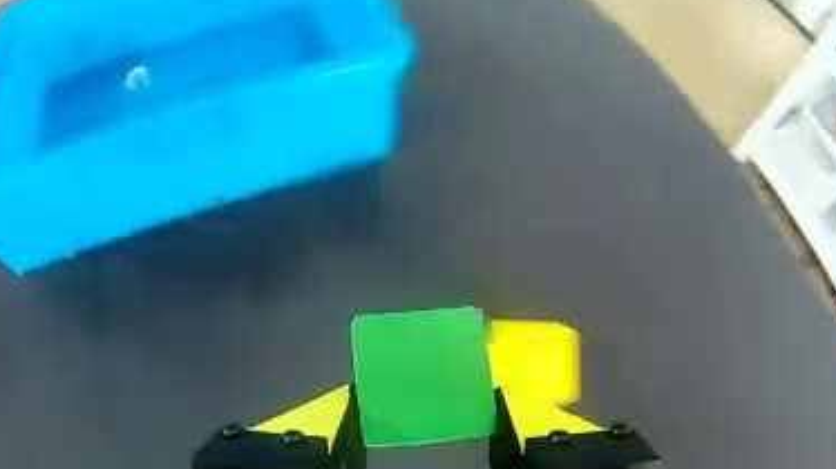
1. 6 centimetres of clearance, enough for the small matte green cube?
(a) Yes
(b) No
a
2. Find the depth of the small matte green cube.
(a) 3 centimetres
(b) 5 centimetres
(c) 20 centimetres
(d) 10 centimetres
d
